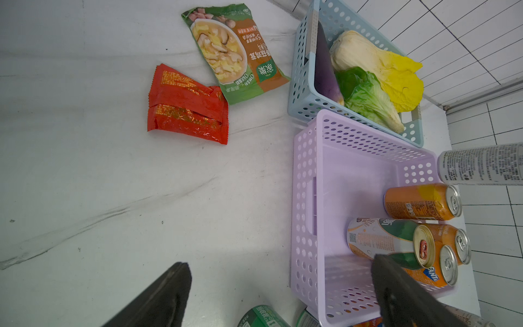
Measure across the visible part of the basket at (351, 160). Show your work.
Physical span ≈ 26.9 cm
Edge pixels: (307, 304), (379, 130)
Apparent span = √((379 − 307)² + (304 − 130)²) = 188 px
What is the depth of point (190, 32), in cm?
27.5
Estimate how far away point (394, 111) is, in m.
0.350
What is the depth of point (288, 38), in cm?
37.0
